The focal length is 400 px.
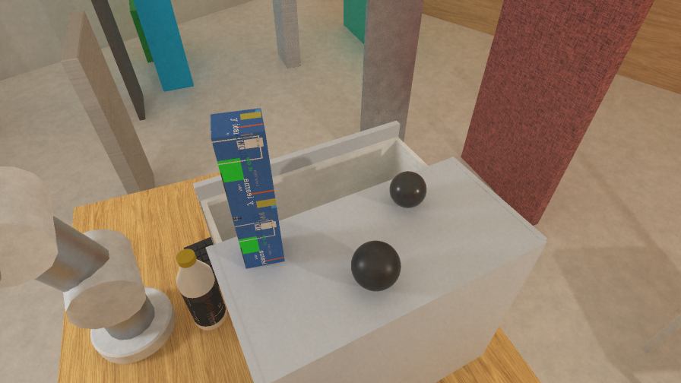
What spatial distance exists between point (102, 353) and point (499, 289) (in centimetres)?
68.0

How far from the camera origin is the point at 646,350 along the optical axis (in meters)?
1.588

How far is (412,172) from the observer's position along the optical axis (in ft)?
1.775

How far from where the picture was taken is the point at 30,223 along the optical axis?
49.1 cm

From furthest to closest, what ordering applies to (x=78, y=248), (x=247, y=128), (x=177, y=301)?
1. (x=177, y=301)
2. (x=78, y=248)
3. (x=247, y=128)

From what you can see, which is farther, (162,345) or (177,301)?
(177,301)

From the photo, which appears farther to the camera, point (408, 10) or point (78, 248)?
point (408, 10)

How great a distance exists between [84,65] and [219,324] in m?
1.182

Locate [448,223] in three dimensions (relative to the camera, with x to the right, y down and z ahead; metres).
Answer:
(0.145, 0.043, 0.541)

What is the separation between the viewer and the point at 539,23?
1685 mm

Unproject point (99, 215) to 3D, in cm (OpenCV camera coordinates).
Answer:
(-59.8, 5.9, 99.7)

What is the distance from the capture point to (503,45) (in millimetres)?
1903

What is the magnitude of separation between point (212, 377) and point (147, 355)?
13.0 cm

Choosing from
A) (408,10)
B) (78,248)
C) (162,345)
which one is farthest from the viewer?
(408,10)

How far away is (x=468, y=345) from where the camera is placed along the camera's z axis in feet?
2.160

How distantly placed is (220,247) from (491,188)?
2.031 metres

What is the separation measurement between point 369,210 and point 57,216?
2166mm

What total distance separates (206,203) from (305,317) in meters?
0.275

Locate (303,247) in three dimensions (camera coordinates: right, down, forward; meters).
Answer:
(-0.047, 0.071, 0.511)

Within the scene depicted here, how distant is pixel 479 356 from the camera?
2.438ft

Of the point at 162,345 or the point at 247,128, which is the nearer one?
the point at 247,128

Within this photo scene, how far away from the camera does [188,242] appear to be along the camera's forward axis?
93.6 centimetres

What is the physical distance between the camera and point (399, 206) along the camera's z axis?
22.21 inches
